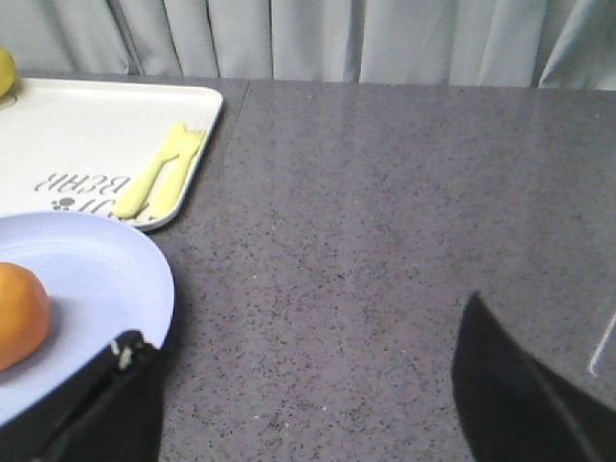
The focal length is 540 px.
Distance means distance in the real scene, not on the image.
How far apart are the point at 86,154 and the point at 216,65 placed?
23.3 centimetres

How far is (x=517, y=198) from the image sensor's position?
20.13 inches

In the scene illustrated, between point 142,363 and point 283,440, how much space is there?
0.243m

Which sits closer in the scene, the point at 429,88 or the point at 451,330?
the point at 451,330

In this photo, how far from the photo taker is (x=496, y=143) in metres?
0.586

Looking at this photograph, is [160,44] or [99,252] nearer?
[99,252]

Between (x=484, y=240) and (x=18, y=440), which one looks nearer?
(x=18, y=440)

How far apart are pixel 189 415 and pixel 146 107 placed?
15.92 inches

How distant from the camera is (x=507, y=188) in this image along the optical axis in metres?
0.523

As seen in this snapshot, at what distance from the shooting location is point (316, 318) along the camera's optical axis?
15.61 inches

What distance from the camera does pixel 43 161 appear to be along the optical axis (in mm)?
538

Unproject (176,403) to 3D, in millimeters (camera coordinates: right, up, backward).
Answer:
(-83, -108, -343)

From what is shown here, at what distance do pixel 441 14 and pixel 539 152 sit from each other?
0.204 m

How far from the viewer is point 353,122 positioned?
61.6 centimetres

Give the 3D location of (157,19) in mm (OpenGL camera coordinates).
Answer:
(-185, 261, -660)

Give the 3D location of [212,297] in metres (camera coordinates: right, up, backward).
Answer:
(-0.072, -0.050, -0.411)

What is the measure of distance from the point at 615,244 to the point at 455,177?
0.482ft

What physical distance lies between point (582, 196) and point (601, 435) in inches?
19.57

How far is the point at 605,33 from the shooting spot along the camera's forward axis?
2.177 feet

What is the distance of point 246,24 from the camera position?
659 millimetres

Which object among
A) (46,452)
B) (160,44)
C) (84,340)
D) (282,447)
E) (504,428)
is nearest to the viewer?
(46,452)

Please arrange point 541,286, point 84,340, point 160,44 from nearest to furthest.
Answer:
point 84,340 → point 541,286 → point 160,44

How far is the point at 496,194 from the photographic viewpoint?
1.695 ft
